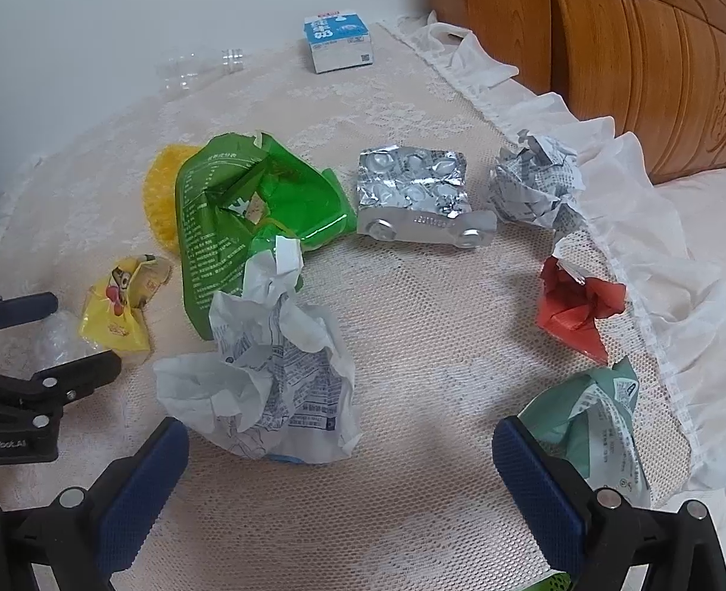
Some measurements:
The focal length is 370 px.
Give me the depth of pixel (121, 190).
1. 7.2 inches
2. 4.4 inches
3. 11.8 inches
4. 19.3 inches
3
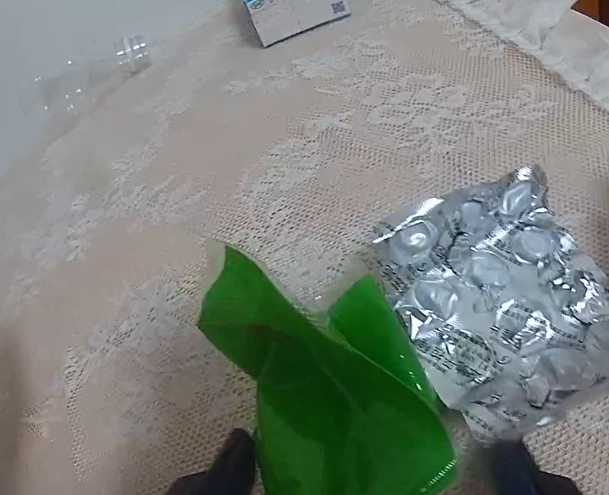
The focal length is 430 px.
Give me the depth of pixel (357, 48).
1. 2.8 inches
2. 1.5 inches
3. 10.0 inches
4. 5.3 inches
3
